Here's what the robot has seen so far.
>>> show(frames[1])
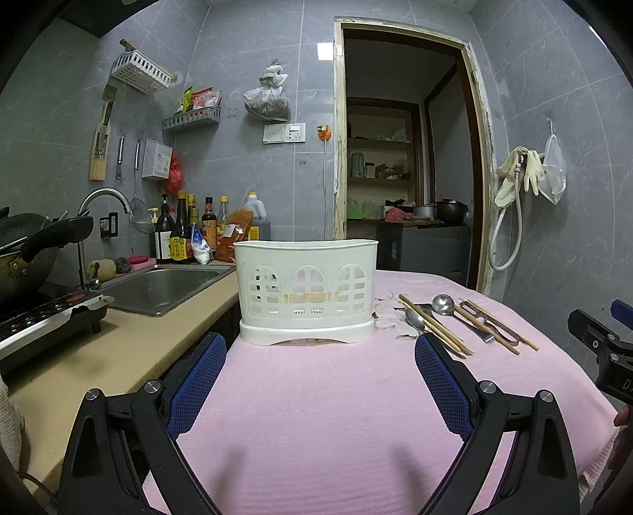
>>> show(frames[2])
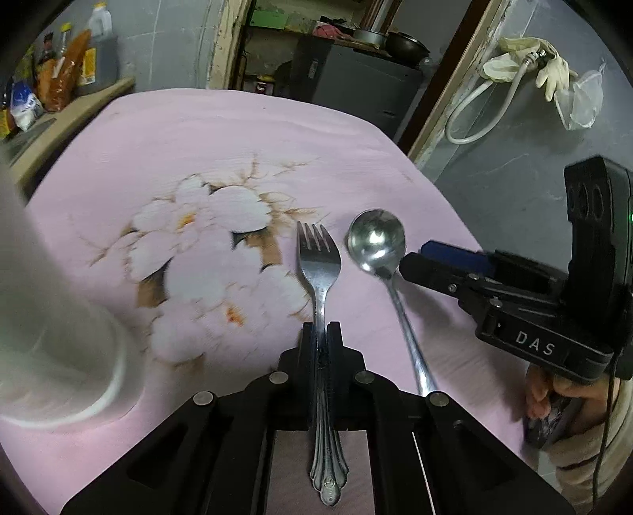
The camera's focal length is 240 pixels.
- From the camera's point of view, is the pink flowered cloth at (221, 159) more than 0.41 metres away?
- nope
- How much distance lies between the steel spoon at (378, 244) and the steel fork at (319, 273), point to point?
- 0.05 metres
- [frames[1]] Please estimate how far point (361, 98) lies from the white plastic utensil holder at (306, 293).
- 2.31 metres
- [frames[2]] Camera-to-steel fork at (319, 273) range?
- 0.14 metres
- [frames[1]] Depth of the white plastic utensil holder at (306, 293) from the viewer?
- 0.29 metres
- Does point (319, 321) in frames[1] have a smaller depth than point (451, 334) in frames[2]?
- nope
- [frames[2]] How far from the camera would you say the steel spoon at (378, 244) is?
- 0.16 metres
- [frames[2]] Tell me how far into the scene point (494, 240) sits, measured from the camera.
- 0.62 metres
